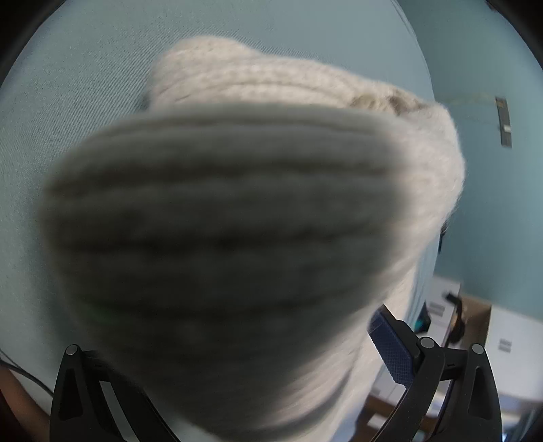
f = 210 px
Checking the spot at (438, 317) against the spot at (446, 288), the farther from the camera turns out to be the spot at (446, 288).
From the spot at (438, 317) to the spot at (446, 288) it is 0.34 metres.
